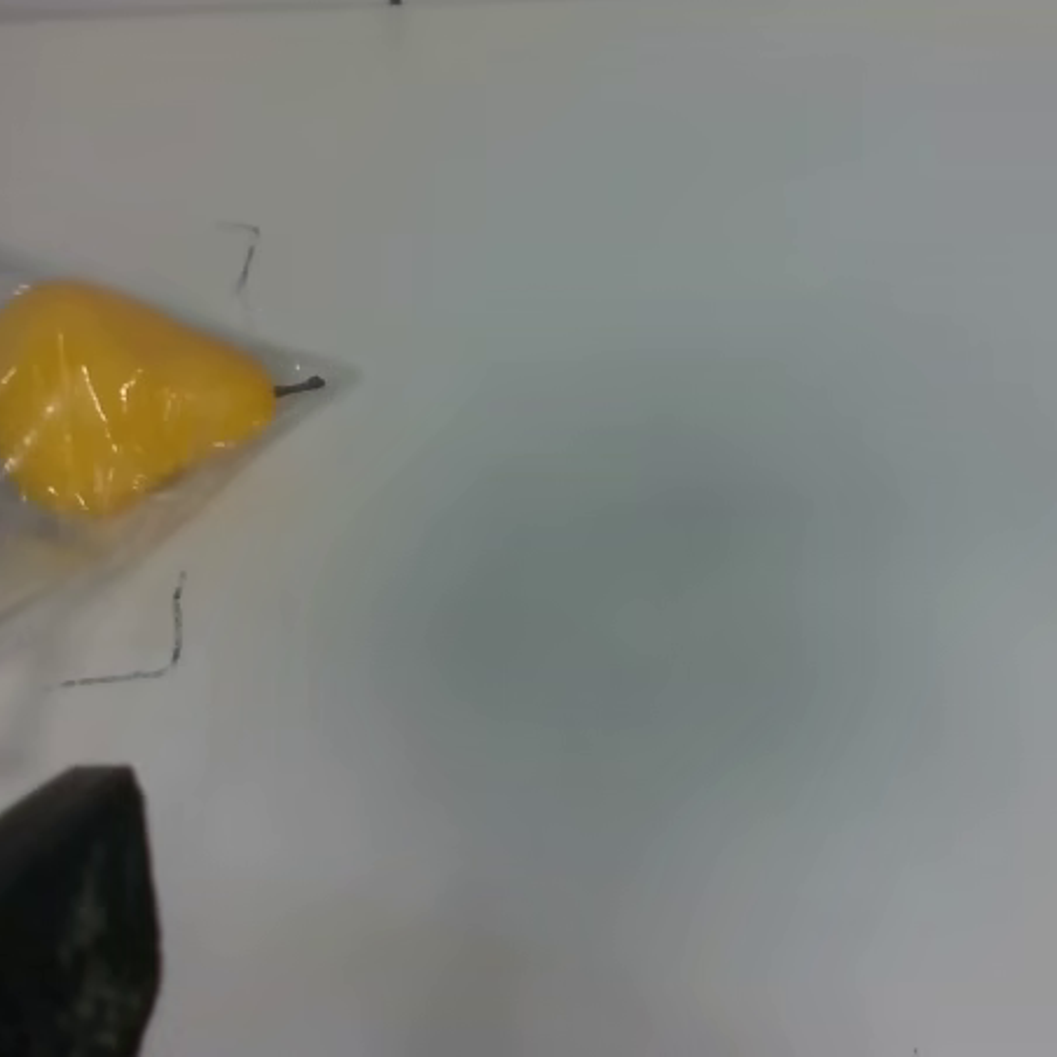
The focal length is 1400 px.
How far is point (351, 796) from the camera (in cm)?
42.7
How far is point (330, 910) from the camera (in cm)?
40.4
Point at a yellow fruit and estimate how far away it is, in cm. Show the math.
Location: (108, 396)
Edge pixels: (60, 282), (169, 480)
Span in pixels = sqrt((169 - 60)^2 + (480 - 282)^2) = 226 px
Physical span ≈ 7.9 cm
Depth = focal length * physical span / span in pixels = 1400 * 7.9 / 226 = 48.9 cm
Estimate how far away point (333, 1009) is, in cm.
38.5
